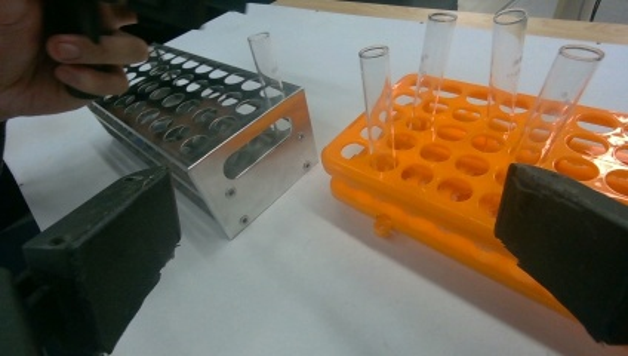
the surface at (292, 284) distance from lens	20.6 centimeters
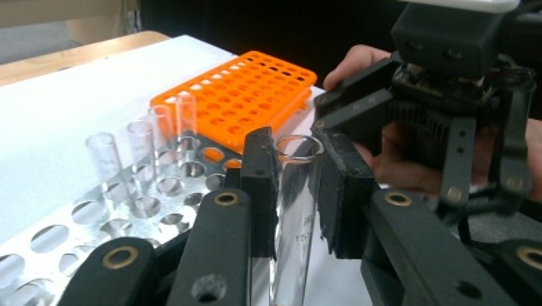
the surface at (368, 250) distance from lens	7.9 centimeters
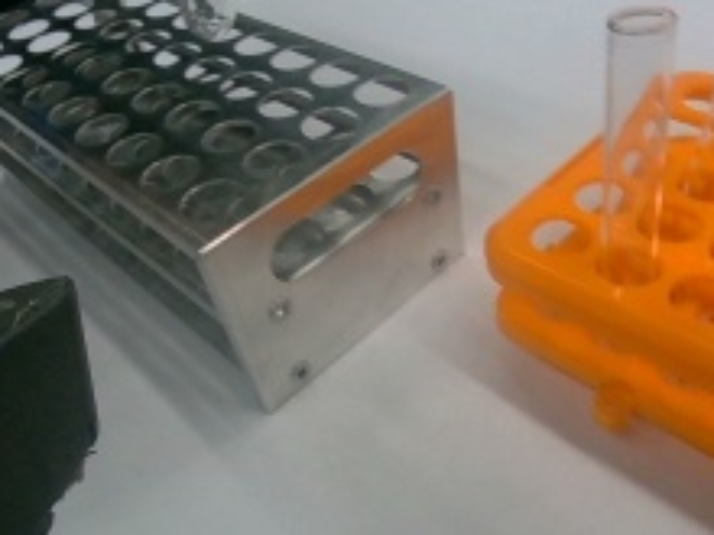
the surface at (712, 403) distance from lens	18.0 centimeters
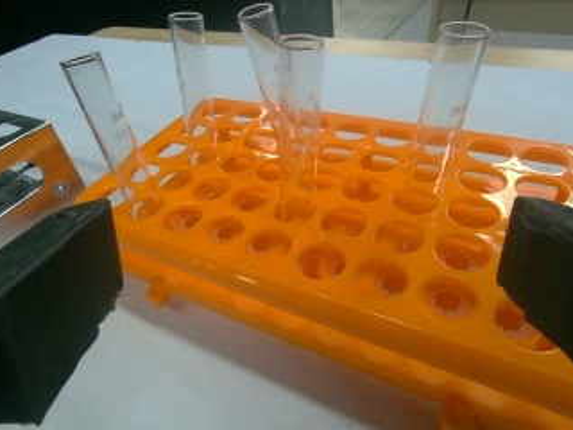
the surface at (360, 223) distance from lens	15.8 centimeters
